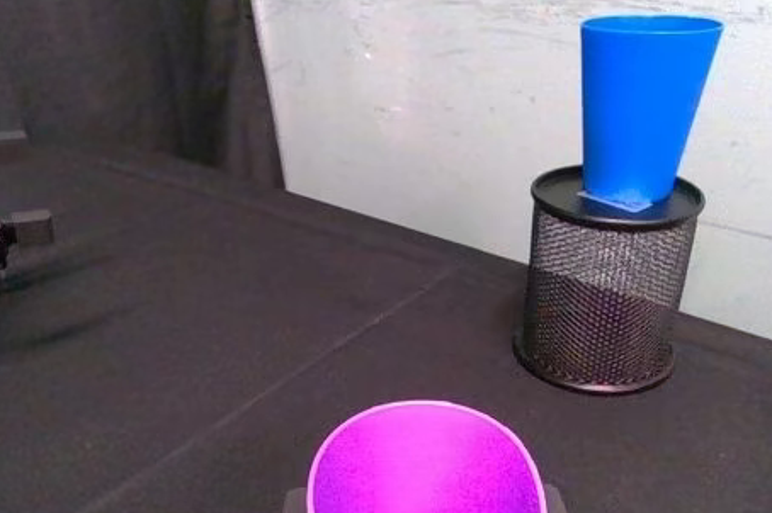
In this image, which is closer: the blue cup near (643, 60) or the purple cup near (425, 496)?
The purple cup is closer.

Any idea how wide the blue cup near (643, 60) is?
It measures about 4.9 cm.

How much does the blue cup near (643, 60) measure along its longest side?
I make the blue cup near (643, 60) about 9.4 cm.

